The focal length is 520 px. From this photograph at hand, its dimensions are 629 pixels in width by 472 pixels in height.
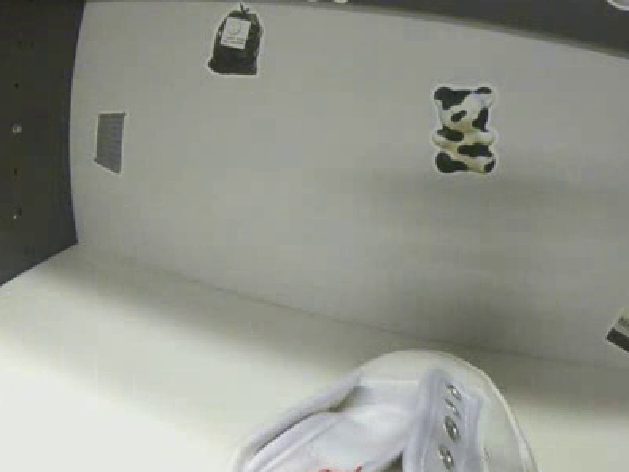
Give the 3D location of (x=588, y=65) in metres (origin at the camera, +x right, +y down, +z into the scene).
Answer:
(0.131, -0.100, 0.216)

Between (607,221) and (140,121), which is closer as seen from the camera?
(607,221)

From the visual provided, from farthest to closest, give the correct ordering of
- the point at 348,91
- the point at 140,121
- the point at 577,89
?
the point at 140,121 → the point at 348,91 → the point at 577,89

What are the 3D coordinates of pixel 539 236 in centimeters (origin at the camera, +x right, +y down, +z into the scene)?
(12.3, 0.0, 25.9)

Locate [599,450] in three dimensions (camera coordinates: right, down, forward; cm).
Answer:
(13.6, 13.3, 21.4)

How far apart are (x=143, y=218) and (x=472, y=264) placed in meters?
0.240

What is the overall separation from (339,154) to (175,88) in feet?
0.417

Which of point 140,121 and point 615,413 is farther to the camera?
point 140,121

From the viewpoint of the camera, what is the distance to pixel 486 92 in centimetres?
24.2

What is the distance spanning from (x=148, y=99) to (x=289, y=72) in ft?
0.372

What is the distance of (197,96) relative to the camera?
12.27 inches

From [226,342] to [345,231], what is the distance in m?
0.108

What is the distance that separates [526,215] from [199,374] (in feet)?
0.698

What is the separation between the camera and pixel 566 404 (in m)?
0.250

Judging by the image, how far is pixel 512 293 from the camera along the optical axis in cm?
27.8

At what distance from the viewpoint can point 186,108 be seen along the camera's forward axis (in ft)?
1.044

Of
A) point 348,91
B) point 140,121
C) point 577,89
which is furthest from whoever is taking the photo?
point 140,121

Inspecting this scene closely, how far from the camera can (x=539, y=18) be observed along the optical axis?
0.217 meters

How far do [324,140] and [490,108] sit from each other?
0.095 metres

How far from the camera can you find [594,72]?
215 millimetres

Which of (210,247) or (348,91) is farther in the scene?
(210,247)

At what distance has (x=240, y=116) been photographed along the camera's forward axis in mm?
304

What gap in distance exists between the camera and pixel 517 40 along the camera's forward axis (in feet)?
0.741
